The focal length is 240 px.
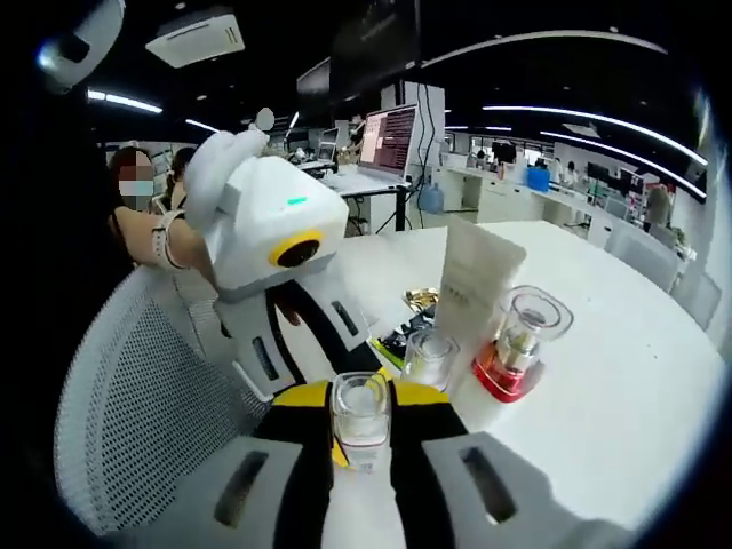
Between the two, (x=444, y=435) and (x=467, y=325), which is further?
(x=467, y=325)

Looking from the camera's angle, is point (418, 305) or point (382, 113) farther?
point (382, 113)

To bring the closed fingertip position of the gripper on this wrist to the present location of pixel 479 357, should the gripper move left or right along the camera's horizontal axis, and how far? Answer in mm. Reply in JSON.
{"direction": "right", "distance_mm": 54}

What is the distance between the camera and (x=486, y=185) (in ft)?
8.716

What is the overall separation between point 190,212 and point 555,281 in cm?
61.0

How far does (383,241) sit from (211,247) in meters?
0.525

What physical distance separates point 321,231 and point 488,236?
87 mm

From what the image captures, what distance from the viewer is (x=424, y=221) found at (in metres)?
3.193

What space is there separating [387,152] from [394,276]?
44.2 cm

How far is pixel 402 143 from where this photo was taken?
60.2 centimetres

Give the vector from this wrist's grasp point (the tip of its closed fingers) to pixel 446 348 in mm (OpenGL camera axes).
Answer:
(39, 10, -7)

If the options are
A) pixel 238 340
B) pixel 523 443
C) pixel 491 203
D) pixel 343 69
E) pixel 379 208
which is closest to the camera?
pixel 238 340

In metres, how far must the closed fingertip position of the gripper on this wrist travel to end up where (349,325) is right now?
0.042

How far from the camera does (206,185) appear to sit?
82mm

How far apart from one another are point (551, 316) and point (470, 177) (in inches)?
151.86

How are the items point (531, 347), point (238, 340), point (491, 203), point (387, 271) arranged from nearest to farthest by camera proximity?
point (531, 347)
point (238, 340)
point (387, 271)
point (491, 203)

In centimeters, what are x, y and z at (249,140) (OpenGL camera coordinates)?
(-5.6, 6.6, -9.6)

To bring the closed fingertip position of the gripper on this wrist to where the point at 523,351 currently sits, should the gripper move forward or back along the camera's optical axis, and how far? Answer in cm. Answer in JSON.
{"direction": "back", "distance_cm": 3.2}

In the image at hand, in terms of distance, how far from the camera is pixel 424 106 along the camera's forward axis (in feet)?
11.271

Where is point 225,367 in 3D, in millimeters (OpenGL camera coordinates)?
(-184, -125, -265)

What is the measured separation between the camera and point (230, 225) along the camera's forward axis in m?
0.089

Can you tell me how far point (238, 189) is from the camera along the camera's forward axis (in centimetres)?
8.8

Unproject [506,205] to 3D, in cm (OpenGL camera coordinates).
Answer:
(167.0, 80.8, -239.9)

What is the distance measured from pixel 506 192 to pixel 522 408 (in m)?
2.846

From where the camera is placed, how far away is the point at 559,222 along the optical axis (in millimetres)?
2291

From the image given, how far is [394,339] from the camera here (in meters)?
0.305

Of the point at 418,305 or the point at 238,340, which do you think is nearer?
the point at 238,340
